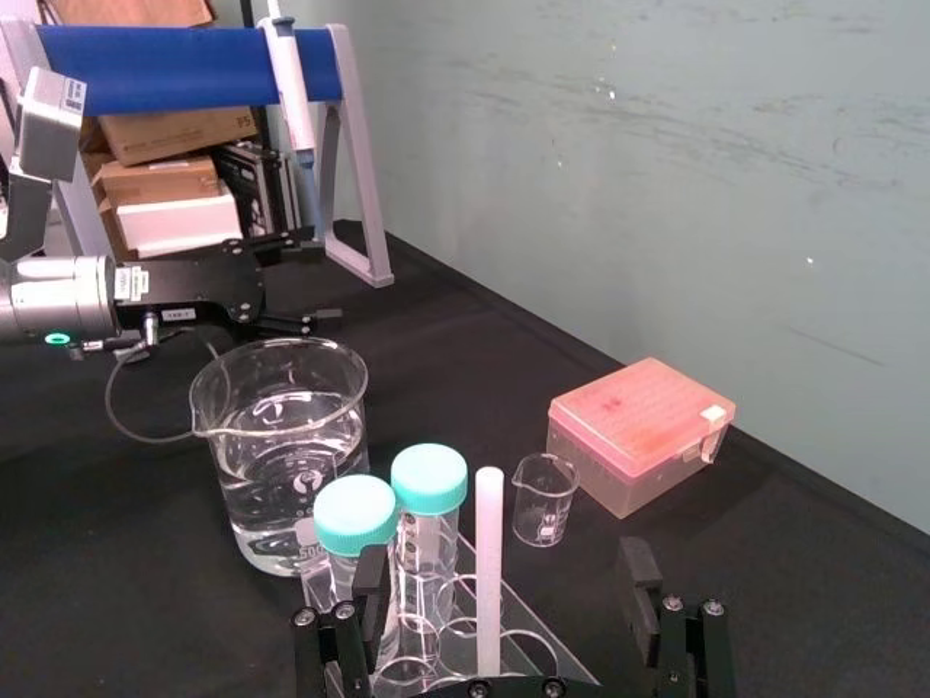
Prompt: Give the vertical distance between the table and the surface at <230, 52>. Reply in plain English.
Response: The surface at <230, 52> is 25 cm above the table.

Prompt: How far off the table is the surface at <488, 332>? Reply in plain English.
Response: The surface at <488, 332> is 0 cm above the table.

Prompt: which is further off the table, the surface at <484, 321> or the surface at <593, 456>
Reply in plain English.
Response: The one that's higher is the surface at <593, 456>.

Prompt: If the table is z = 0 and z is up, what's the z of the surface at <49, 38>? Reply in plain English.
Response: The surface at <49, 38> is 26 cm above the table.

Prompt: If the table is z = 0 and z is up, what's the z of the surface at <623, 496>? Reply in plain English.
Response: The surface at <623, 496> is 2 cm above the table.

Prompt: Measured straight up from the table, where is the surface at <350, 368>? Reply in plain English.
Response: Relative to the table, the height of the surface at <350, 368> is 11 cm.

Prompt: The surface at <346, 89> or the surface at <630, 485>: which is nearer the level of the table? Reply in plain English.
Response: The one that's lower is the surface at <630, 485>.

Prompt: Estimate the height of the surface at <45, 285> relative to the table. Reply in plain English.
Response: The surface at <45, 285> is 14 cm above the table.

